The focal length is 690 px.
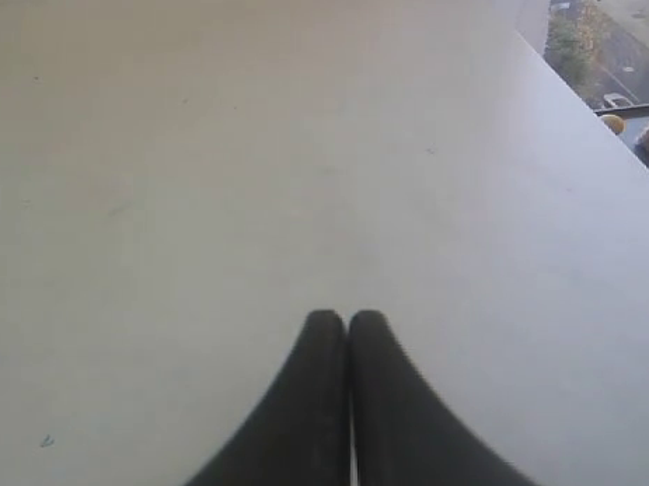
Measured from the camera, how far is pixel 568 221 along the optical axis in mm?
390

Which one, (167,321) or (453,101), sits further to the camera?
(453,101)

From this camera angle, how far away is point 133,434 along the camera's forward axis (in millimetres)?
292

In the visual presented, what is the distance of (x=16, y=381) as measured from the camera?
313mm

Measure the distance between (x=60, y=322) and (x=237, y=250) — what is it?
9.4 centimetres

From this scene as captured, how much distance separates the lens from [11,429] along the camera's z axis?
29.5 cm

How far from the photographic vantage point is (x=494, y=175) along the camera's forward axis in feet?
1.395

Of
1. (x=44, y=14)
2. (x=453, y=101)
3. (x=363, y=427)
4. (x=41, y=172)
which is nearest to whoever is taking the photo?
(x=363, y=427)

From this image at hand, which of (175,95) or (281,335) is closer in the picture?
(281,335)

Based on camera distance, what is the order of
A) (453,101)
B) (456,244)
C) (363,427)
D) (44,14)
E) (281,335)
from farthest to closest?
(44,14), (453,101), (456,244), (281,335), (363,427)

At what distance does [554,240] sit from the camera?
37.8 centimetres

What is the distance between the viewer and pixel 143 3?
2.118 ft

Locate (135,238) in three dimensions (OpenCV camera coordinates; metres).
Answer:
(-0.104, -0.003, 0.384)

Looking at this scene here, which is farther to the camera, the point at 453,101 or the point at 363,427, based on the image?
the point at 453,101

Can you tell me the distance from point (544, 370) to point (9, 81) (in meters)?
0.438

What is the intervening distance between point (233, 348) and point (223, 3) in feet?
1.394

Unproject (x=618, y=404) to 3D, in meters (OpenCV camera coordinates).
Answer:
(0.124, 0.067, 0.298)

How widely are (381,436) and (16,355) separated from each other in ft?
0.936

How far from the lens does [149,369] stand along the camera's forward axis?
1.040ft

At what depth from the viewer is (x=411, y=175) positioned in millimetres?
426

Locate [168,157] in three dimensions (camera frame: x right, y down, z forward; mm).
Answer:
(-100, -55, 444)

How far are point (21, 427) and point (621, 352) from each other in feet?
0.857

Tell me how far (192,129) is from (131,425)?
0.763 feet
